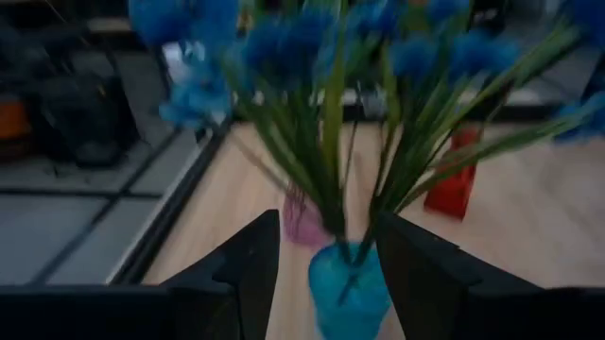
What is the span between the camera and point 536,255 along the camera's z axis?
0.35m

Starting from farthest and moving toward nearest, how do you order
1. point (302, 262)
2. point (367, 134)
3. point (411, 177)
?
1. point (367, 134)
2. point (302, 262)
3. point (411, 177)

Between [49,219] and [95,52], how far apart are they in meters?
2.02

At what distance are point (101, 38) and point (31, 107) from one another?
1.37 m

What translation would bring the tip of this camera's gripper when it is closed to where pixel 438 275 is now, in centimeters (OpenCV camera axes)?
(1.9, 0.4, -4.2)

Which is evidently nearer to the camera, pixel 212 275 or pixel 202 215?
pixel 212 275

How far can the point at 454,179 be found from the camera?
0.39 metres

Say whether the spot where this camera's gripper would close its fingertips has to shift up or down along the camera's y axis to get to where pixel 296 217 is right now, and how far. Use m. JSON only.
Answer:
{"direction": "down", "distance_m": 0.035}

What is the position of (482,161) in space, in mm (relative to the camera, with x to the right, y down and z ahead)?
(303, -18, 518)

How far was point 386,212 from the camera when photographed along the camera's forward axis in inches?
4.07

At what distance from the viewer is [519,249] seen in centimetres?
36.1

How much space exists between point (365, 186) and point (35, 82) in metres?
2.53

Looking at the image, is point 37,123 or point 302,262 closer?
point 302,262

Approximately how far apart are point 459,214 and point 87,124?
223.4 centimetres

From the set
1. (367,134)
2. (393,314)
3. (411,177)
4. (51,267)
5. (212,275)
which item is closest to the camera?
(212,275)

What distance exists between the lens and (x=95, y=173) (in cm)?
202.0

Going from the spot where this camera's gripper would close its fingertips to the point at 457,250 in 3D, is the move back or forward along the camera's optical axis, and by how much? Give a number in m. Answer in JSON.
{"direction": "back", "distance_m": 0.035}

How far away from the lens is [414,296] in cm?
7.9

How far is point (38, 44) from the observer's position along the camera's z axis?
103.47 inches

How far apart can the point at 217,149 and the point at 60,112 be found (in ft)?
6.14

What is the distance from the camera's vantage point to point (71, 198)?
1.79 metres

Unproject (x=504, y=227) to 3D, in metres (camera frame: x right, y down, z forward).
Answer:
(0.257, 0.070, 0.390)

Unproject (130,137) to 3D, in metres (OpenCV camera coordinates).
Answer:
(-1.301, -0.265, 2.283)

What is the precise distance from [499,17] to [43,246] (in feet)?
6.42

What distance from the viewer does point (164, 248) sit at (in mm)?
379

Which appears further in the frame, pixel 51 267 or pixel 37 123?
pixel 37 123

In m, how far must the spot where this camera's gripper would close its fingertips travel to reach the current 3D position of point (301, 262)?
0.26
